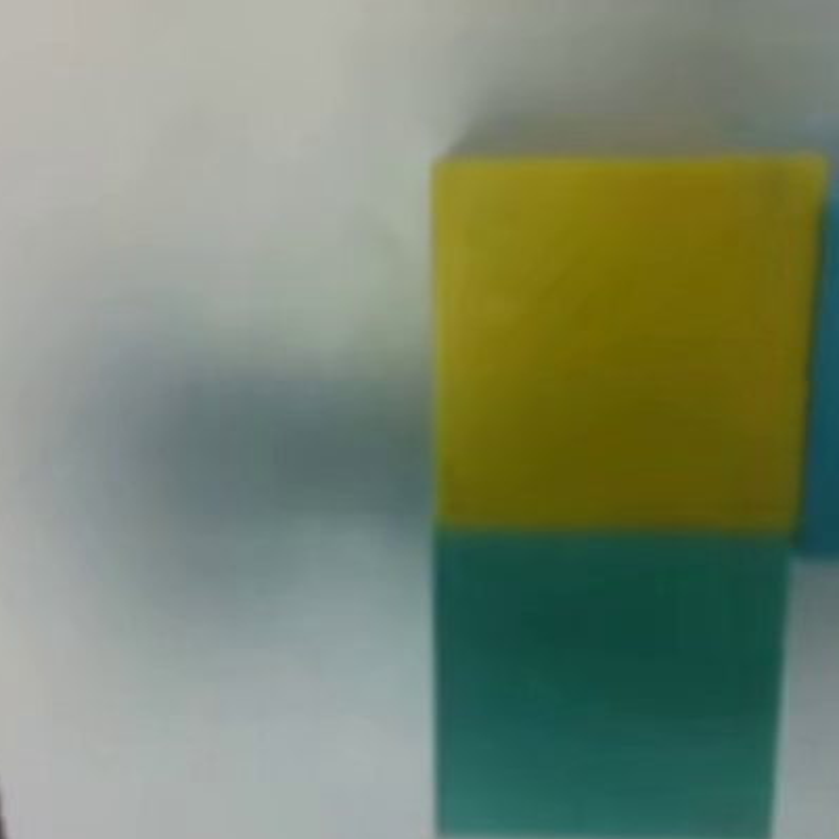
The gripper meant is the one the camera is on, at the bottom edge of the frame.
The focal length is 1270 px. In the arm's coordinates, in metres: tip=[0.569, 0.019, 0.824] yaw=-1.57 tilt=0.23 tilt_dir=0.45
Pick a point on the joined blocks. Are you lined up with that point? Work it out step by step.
Joined blocks: pixel (622, 505)
Going straight down, the gripper lands at: (493, 715)
Gap right in the picture ≈ 0.013 m
Gap up in the picture ≈ 0.025 m
Picture right, in the arm's axes = (cos(yaw), sin(yaw)) = (cos(-1.57), sin(-1.57)) = (0.001, -1.000)
Picture up, in the arm's axes = (-sin(yaw), cos(yaw)) = (1.000, 0.001)
Move = gap right × picture right + gap up × picture up = 0.013 × (0.001, -1.000) + 0.025 × (1.000, 0.001) = (0.025, -0.013) m
Target = tip + move = (0.569, 0.019) + (0.025, -0.013) = (0.594, 0.006) m
Length of the move = √(0.025² + (-0.013)²) = 0.028 m
Lined up (within 0.02 m)? 0.028 ≥ 0.02, so no
